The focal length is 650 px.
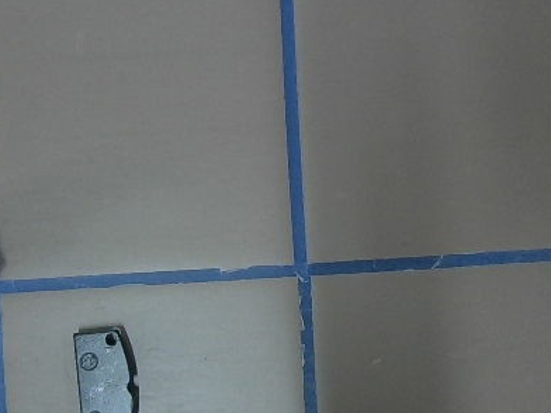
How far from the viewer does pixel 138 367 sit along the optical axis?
0.497 m

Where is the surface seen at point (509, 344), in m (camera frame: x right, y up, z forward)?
(0.180, -0.106, 0.493)

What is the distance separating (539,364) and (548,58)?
23.3 centimetres

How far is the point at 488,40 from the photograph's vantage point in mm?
502

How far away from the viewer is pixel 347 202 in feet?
1.638

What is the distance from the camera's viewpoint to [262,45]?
505 millimetres

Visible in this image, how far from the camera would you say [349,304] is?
0.496m

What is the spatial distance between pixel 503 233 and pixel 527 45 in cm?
14.3

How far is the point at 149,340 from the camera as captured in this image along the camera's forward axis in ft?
1.633

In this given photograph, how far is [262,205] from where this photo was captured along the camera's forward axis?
50.0 cm

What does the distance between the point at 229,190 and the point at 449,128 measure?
0.173 m

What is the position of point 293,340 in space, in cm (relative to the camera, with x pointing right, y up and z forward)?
(1.4, -10.3, 49.6)

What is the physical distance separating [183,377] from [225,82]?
9.00 inches

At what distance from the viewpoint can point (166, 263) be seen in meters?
0.500

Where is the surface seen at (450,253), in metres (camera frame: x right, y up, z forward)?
(0.134, -0.036, 0.497)

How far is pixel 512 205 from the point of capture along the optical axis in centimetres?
49.7

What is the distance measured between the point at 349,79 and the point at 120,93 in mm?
174

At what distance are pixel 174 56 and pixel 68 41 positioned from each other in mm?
82
